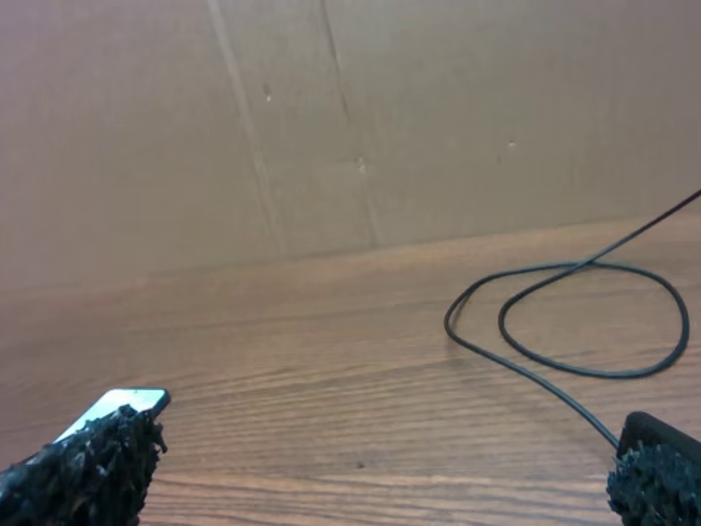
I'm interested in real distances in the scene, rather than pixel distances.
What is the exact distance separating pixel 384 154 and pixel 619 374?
386 millimetres

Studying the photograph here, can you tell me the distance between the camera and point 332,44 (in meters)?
0.569

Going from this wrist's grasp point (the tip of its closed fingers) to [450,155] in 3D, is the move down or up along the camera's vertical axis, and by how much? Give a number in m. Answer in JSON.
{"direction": "up", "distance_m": 0.170}

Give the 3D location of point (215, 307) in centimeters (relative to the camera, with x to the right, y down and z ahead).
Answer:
(-16.9, 5.6, 61.7)

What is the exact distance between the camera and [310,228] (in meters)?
0.681

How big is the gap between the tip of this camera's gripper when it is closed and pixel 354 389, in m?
0.318

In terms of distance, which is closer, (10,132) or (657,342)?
(657,342)

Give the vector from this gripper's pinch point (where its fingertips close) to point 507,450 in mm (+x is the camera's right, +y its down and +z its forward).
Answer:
(96, 90, 212)

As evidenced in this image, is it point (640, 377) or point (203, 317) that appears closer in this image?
point (640, 377)

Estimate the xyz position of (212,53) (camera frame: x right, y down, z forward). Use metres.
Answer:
(-0.173, -0.265, 0.611)

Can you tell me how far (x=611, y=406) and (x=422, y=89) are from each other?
407 millimetres

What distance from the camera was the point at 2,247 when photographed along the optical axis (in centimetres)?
84.5

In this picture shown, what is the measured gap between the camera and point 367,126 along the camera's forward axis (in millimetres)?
600

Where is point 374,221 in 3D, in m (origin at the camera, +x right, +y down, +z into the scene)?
(0.035, -0.057, 0.652)

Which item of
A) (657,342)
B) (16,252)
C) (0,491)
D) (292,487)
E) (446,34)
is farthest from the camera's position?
(16,252)

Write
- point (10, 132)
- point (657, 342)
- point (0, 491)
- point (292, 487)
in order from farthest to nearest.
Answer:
point (10, 132)
point (657, 342)
point (292, 487)
point (0, 491)

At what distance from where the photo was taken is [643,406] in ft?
1.008

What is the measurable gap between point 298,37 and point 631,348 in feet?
1.623

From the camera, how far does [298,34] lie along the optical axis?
0.574m

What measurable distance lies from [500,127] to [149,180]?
499mm

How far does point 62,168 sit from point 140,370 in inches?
15.73

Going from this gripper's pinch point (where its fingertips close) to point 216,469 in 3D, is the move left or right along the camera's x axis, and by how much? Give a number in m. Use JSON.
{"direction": "left", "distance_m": 0.107}

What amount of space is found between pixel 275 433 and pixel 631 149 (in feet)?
1.628

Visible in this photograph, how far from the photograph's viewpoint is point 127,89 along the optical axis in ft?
2.172

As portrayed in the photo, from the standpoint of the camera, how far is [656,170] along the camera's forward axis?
1.746ft

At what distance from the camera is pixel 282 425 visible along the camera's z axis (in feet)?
1.266

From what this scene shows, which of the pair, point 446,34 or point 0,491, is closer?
point 0,491
